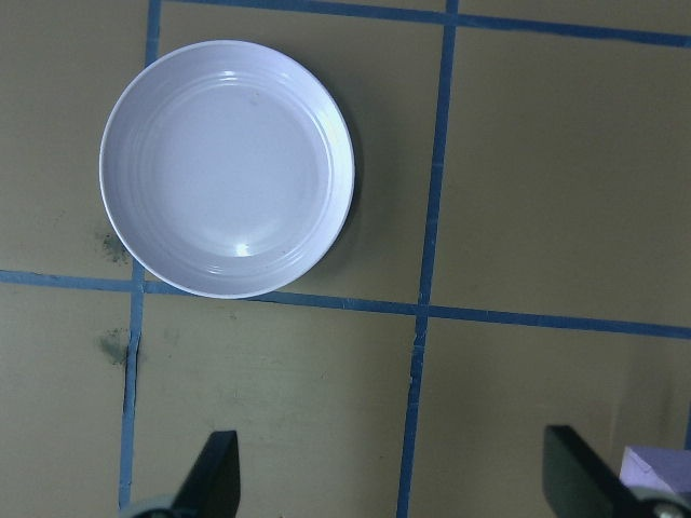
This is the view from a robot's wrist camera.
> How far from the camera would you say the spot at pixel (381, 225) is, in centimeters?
41.0 cm
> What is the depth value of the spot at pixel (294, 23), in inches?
15.8 in
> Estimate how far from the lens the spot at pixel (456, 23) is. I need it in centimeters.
40.1 cm
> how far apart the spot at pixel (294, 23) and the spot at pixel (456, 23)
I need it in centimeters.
13.0 cm
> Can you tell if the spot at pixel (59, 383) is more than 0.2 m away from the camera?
Yes
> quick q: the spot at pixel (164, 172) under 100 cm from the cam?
Yes
